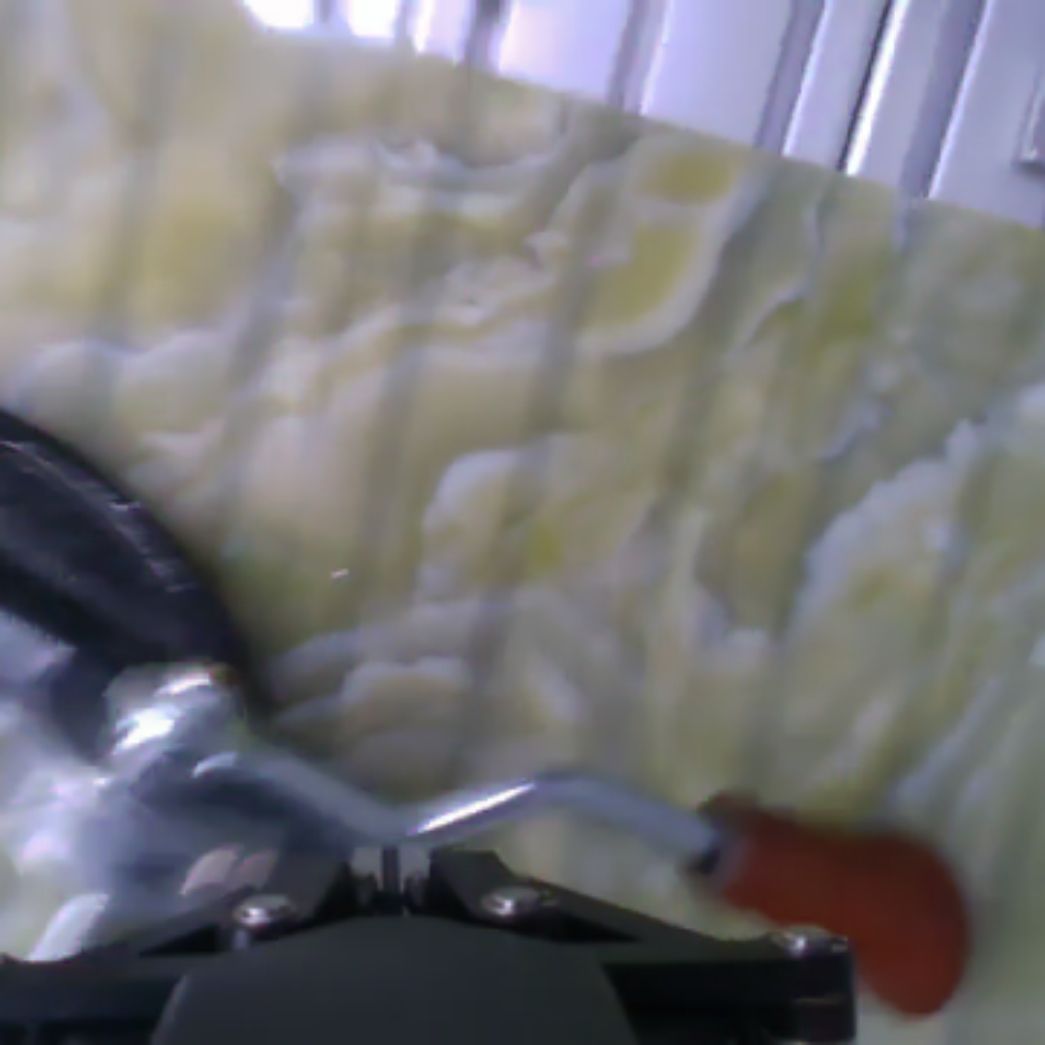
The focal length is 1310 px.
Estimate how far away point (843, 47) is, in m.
0.41
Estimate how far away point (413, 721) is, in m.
0.42
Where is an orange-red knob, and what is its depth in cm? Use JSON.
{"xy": [843, 889], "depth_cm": 39.7}
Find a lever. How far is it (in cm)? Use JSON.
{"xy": [634, 814], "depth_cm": 39.7}
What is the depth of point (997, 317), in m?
0.41
